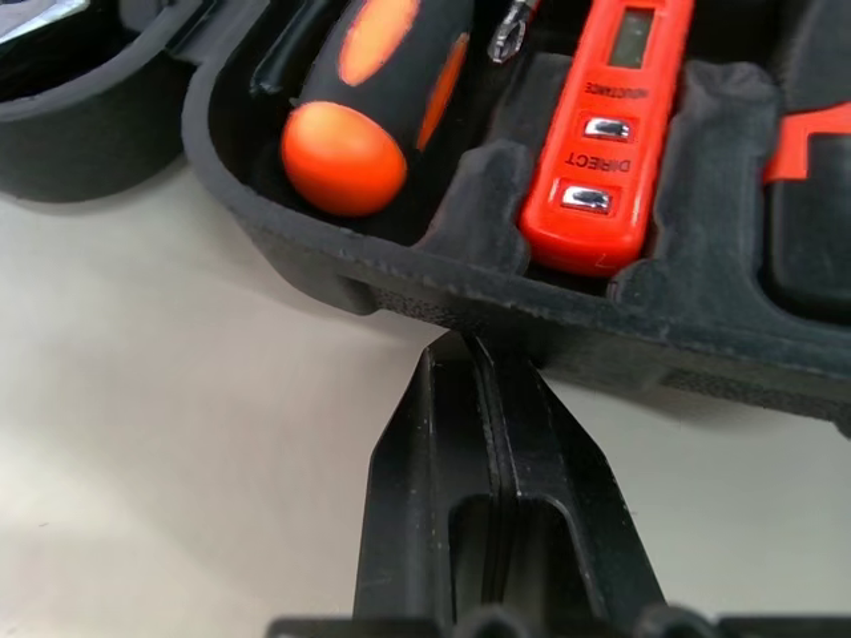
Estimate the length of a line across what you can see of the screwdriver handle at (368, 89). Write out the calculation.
Real span ≈ 2.5 cm
Edges: (316, 63), (437, 124)
Apparent span = √((437 − 316)² + (124 − 63)²) = 136 px
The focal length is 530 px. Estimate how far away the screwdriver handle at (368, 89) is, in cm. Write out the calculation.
Depth = focal length × real span ÷ apparent span = 530 × 2.5 ÷ 136 = 9.7 cm
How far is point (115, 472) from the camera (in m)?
0.099
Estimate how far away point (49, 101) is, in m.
0.091
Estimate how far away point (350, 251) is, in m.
0.073
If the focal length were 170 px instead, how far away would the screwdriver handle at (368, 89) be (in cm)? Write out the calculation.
Depth = focal length × real span ÷ apparent span = 170 × 2.5 ÷ 136 = 3.1 cm
